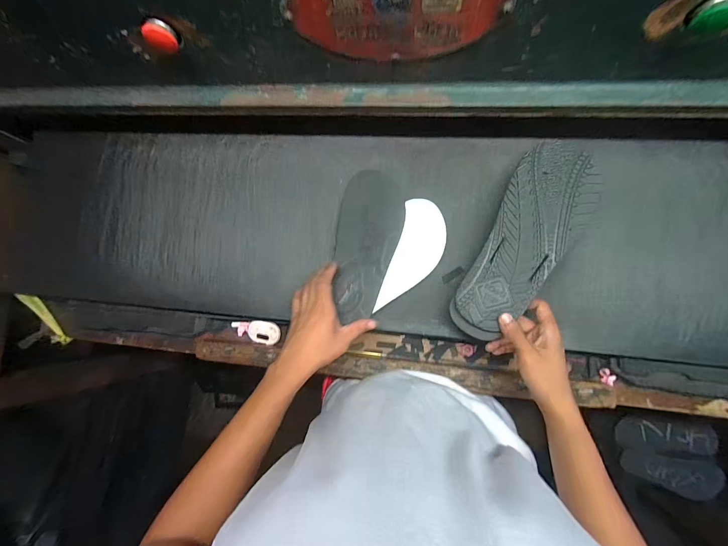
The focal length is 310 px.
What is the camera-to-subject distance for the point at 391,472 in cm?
25.3

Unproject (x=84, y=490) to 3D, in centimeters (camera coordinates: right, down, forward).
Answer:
(-98.3, 76.2, 107.9)

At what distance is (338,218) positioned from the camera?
52.4 cm

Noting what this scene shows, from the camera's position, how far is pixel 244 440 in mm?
383

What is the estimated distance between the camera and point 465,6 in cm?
31.0

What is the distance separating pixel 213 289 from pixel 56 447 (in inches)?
40.45

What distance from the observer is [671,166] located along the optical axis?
44.7 centimetres

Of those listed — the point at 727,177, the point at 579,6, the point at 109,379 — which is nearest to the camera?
the point at 579,6

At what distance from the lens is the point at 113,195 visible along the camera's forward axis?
0.59 meters

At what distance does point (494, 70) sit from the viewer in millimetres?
390

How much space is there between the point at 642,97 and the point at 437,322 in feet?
1.30

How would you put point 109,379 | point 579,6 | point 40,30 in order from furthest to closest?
point 109,379, point 40,30, point 579,6

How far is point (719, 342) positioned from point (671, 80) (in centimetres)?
35.6

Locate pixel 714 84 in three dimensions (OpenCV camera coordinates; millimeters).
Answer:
(411, -221, 361)

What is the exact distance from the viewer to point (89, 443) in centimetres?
109.4

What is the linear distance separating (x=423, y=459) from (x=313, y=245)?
36.4cm

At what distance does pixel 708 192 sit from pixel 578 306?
0.24m

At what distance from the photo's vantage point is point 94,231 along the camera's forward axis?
58.6 centimetres

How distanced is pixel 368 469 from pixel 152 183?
0.62 m

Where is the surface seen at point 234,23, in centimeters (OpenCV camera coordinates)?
(-15.0, -28.7, 35.4)

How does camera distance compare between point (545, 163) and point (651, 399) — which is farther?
point (651, 399)

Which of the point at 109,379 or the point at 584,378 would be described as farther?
the point at 109,379

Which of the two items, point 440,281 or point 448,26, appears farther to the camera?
point 440,281
